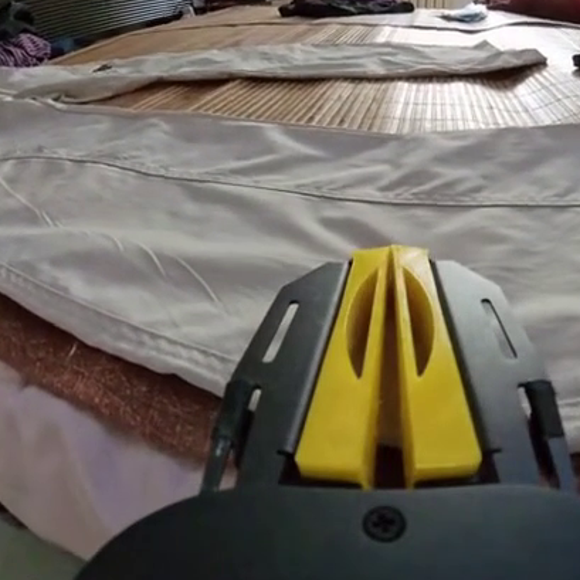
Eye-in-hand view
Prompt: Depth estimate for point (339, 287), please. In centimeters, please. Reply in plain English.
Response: The distance from the camera to point (339, 287) is 10.2 centimeters.

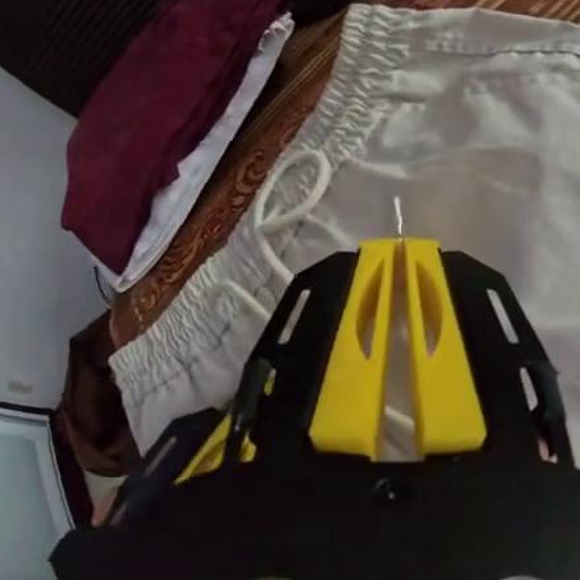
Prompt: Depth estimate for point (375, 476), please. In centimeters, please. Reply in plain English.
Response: The distance from the camera to point (375, 476) is 5.4 centimeters.

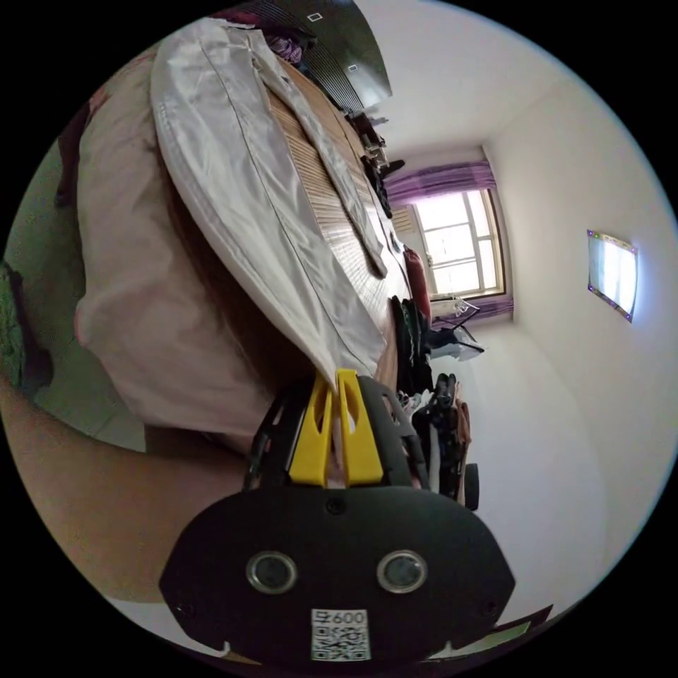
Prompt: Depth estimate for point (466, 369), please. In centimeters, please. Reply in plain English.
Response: The distance from the camera to point (466, 369) is 333.0 centimeters.

